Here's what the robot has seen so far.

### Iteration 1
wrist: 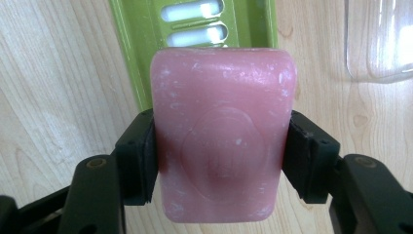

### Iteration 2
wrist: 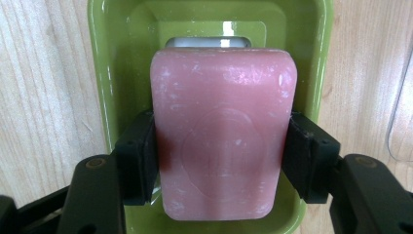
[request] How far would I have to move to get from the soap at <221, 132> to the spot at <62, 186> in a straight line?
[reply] That's roughly 12 cm.
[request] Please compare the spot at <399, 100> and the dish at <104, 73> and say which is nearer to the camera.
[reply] The dish at <104, 73>, by the look of it.
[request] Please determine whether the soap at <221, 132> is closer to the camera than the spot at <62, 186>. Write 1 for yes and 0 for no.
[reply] 1
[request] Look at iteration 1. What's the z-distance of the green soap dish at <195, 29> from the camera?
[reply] Its depth is about 15 cm.
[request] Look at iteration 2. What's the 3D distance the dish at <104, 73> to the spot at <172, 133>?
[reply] About 4 cm.
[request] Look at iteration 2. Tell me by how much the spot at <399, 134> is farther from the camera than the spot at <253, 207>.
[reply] That's about 6 cm.
